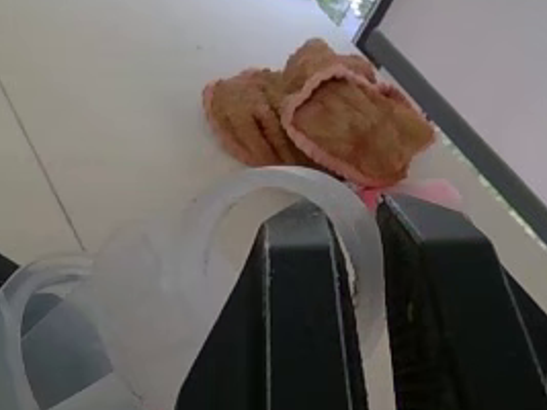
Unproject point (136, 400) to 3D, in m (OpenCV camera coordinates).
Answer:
(-0.019, 0.027, 0.112)

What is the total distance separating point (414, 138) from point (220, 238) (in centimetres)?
49.3

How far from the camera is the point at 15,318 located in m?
0.124

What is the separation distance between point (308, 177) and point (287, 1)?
725 millimetres

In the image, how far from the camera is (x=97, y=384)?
11.6 centimetres

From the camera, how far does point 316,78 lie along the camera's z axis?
20.90 inches

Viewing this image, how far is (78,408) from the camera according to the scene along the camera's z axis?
0.114 meters

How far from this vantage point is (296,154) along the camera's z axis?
0.541 m

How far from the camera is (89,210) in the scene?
0.452 meters

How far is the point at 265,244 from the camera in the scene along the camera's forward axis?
0.079 metres

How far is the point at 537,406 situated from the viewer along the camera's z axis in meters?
0.063

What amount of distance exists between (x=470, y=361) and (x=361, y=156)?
0.494 metres

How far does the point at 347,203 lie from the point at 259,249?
0.99 inches

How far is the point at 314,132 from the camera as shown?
535 mm

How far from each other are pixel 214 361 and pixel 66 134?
453 mm

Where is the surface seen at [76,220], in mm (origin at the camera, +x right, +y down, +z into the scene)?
(-106, 8, 438)

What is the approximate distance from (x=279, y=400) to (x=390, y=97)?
0.552 metres

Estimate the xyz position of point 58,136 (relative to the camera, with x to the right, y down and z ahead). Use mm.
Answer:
(-132, -42, 495)
